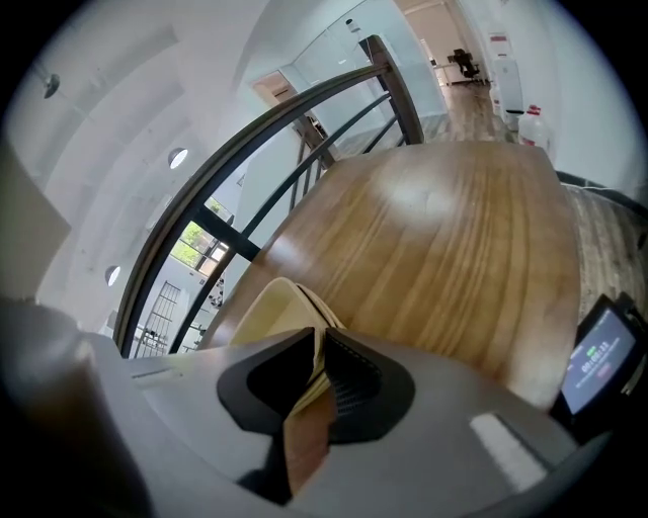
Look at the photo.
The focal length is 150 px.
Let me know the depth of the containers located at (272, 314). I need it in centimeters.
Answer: 17.4
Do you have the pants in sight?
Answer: no
